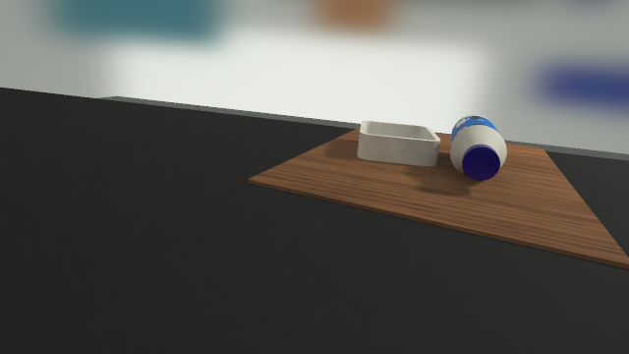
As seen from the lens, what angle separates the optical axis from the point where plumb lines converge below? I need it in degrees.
72°
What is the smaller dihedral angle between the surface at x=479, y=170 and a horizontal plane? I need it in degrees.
90°
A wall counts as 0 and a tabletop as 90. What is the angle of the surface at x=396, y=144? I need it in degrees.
0°
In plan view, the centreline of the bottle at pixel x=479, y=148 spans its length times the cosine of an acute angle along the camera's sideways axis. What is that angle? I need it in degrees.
70°
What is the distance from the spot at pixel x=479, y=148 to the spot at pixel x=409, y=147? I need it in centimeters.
9cm
